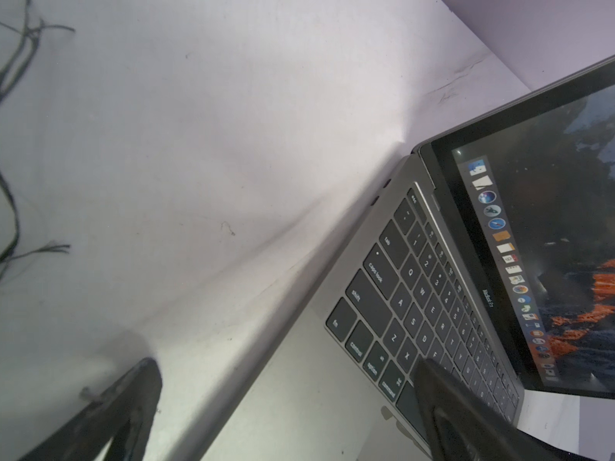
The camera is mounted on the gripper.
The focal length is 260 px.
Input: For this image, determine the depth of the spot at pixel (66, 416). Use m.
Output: 0.079 metres
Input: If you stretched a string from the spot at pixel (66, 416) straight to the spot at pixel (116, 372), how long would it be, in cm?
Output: 1.7 centimetres
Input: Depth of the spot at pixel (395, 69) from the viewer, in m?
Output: 0.172 metres
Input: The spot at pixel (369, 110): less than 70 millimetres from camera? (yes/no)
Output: No
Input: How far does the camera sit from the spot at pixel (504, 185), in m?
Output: 0.177 metres
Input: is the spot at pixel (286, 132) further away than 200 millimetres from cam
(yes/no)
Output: No
